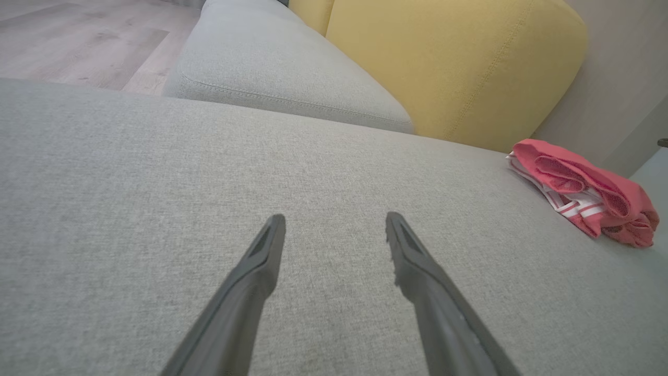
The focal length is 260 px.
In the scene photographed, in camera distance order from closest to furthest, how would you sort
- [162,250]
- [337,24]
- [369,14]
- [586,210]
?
1. [162,250]
2. [586,210]
3. [369,14]
4. [337,24]

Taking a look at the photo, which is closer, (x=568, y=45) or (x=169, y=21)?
(x=568, y=45)

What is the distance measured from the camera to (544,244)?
254 mm

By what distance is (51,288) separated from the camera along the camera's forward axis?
10.7 centimetres

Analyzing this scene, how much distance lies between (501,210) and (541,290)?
100mm

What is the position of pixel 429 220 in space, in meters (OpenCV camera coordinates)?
(0.083, 0.018, 0.223)

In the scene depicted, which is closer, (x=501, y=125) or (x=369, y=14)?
(x=501, y=125)

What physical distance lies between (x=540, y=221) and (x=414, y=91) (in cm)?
53.9

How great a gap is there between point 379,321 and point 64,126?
27.5cm

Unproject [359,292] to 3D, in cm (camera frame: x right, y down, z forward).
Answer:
(1.6, 5.5, 15.2)

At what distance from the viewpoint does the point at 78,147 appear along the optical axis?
176mm

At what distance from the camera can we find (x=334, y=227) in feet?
0.604

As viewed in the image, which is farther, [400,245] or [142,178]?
[142,178]

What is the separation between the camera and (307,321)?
0.430 feet

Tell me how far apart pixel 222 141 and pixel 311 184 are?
0.304 ft

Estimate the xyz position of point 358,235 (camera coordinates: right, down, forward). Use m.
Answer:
(0.018, 0.026, 0.185)

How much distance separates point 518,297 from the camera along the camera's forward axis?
7.40 inches

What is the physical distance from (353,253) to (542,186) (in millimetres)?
349

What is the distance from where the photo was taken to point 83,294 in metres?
0.110

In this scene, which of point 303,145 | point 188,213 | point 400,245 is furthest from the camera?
point 303,145

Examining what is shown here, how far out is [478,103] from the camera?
1.906ft

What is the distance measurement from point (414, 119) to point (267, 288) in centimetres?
72.0

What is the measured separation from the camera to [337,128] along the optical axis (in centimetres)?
33.8
